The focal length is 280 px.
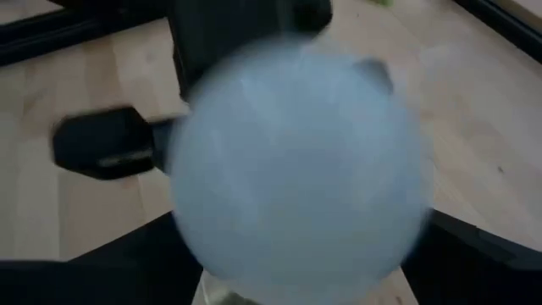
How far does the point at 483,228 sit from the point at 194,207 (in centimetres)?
29.1

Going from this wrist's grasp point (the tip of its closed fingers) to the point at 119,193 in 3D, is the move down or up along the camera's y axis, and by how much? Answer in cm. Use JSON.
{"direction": "down", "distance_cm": 2.4}

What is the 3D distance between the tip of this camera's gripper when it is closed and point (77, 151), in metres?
0.106

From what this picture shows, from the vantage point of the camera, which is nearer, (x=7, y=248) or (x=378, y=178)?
(x=378, y=178)

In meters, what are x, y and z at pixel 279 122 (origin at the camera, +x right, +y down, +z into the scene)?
(0.001, -0.008, 0.066)

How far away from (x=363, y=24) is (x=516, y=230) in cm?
32.4

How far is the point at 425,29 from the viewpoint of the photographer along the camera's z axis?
0.400 meters

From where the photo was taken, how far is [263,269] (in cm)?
6.7

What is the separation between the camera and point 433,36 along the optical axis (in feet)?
1.281

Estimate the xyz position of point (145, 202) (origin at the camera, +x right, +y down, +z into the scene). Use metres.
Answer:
(-0.135, 0.051, 0.289)

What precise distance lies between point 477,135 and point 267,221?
1.098 feet

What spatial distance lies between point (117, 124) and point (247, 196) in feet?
0.335

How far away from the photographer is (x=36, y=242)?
274 mm

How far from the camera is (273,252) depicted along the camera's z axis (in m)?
0.066

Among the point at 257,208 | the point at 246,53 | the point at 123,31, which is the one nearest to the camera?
the point at 257,208

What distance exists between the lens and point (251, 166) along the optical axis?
0.064 metres

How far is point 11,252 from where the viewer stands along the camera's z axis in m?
0.271

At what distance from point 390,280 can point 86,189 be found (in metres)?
0.323

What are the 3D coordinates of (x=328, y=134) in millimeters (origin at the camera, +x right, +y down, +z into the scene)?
(13, -5, 66)

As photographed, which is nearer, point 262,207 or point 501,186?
point 262,207

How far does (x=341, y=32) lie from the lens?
1.332 feet

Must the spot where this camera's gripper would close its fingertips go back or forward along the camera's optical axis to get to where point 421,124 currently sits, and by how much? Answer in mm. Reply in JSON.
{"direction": "forward", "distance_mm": 208}

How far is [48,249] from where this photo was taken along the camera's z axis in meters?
0.270

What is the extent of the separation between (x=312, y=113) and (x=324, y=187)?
0.70 inches

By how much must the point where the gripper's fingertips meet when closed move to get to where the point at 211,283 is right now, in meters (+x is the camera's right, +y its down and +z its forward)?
(-0.066, 0.097, 0.135)

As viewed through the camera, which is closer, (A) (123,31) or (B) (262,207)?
(B) (262,207)

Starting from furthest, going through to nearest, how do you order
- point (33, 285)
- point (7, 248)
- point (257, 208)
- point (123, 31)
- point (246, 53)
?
point (123, 31) → point (7, 248) → point (246, 53) → point (257, 208) → point (33, 285)
